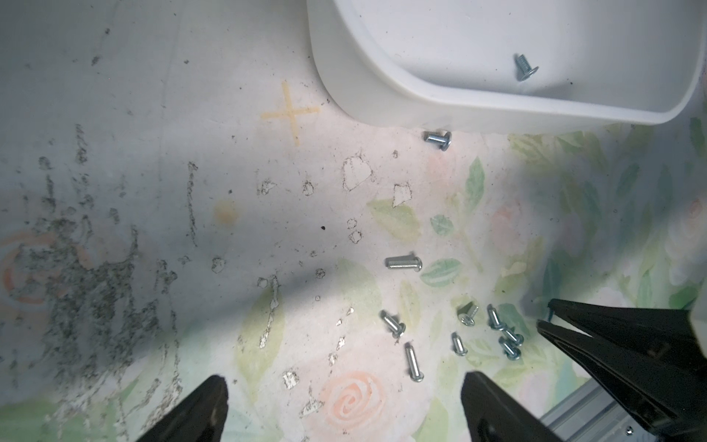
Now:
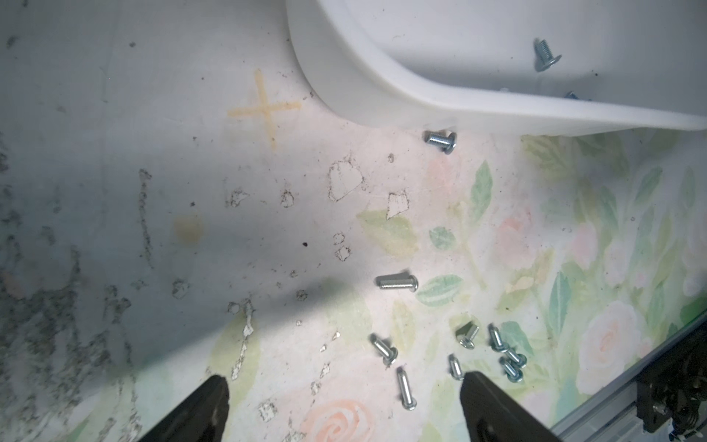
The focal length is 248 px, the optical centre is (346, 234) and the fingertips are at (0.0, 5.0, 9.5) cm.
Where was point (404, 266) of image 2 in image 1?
[409, 249]
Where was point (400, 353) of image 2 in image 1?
[408, 329]
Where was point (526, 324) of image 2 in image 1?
[521, 307]
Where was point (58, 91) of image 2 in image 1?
[128, 99]
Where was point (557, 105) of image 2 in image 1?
[535, 102]
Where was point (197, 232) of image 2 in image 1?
[233, 215]
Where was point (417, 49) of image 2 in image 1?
[415, 62]
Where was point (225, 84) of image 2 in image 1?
[258, 92]
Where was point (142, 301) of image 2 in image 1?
[186, 274]
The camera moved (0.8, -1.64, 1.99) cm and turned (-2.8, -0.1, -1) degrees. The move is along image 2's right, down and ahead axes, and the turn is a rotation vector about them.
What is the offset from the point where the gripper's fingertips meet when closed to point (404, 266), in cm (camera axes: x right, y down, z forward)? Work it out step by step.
Match in image 1: (409, 249)
Lens distortion: small
Corrected for the turn = (409, 249) rotated by (2.8, 0.1, 1) degrees = (409, 238)
Parallax in y = 238 − 266 = -28 px
Pixels from centre = 238 − 234 = 4 px
Depth = (focal length × move down − pixels from centre × move ahead) / parallax = (248 × (-1.64) − 4 × 1.99) / (-28) = (-406.72 − 7.96) / (-28) = -414.68 / (-28) = 14.8 cm
Right of the camera = (x − centre x) × depth / focal length = (404 − 346) × 14.8 / 248 = 3.5 cm
Down from the camera = (y − centre y) × depth / focal length = (266 − 234) × 14.8 / 248 = 1.9 cm
Offset = (right, down, depth) − fingertips = (3.5, 1.9, 14.8) − (0.0, 5.0, 9.5) = (3.5, -3.1, 5.3) cm
Between the fingers? no
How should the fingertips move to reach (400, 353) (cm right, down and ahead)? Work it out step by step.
Match in image 1: (408, 329)
Lens distortion: small
Corrected for the turn = (408, 329) rotated by (2.8, 0.1, 1) degrees = (406, 316)
Parallax in y = 316 − 353 = -37 px
Pixels from centre = 316 − 234 = 82 px
Depth = (focal length × move down − pixels from centre × move ahead) / parallax = (248 × (-1.64) − 82 × 1.99) / (-37) = (-406.72 − 163.18) / (-37) = -569.9 / (-37) = 15.4 cm
Right of the camera ≈ 3.4 cm
Down from the camera ≈ 6.9 cm
Offset = (right, down, depth) − fingertips = (3.4, 6.9, 15.4) − (0.0, 5.0, 9.5) = (3.4, 1.9, 5.9) cm
Between the fingers? no
